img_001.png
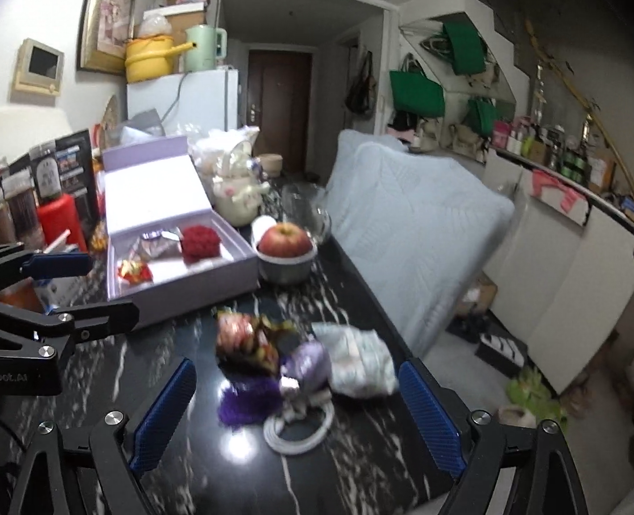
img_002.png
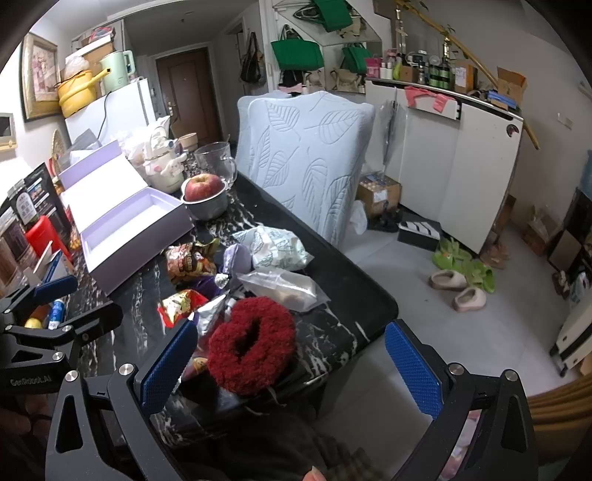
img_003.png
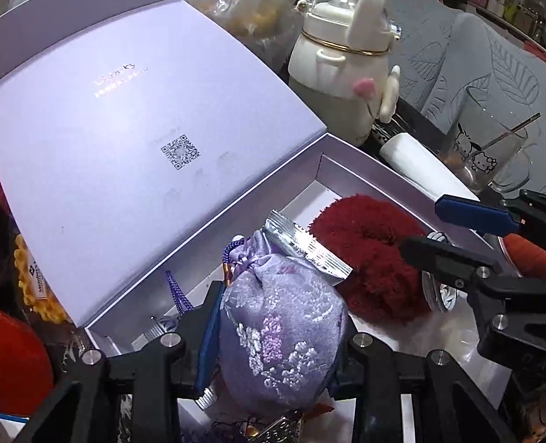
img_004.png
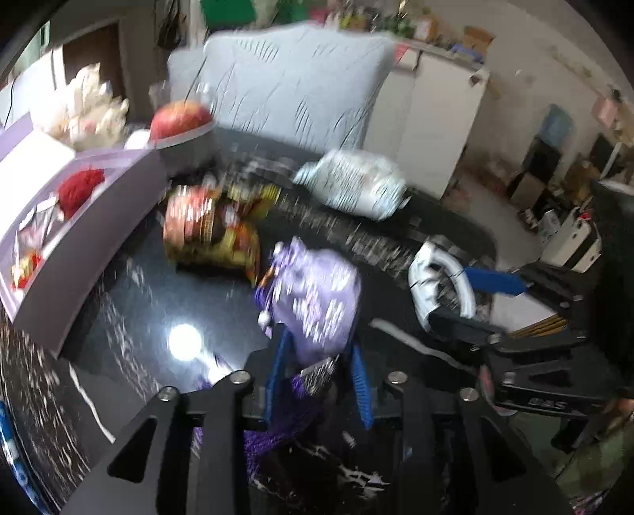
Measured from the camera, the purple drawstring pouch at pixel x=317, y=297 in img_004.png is 10.4 centimeters away.
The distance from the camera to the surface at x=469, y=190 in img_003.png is 22.0 centimeters.
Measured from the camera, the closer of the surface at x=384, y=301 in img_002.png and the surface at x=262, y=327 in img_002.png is the surface at x=262, y=327 in img_002.png.
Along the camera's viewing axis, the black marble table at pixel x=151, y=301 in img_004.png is 14.8 centimeters out.
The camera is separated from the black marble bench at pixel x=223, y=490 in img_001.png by 16.0 centimeters.
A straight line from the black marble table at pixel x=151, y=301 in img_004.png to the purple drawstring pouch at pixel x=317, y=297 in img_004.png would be 13.0 centimeters long.
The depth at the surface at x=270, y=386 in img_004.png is 7.4 centimeters.
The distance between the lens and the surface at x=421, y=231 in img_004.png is 21.5 centimeters.
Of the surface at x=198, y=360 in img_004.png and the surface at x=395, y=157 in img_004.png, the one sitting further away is the surface at x=395, y=157 in img_004.png.
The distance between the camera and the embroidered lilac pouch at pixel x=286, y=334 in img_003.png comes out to 7.9 centimeters.
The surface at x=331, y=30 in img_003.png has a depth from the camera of 16.9 centimeters.
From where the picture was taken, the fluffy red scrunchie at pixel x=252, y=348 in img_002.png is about 18.8 centimeters away.
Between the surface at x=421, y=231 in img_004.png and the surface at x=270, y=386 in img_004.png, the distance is 19.7 centimeters.
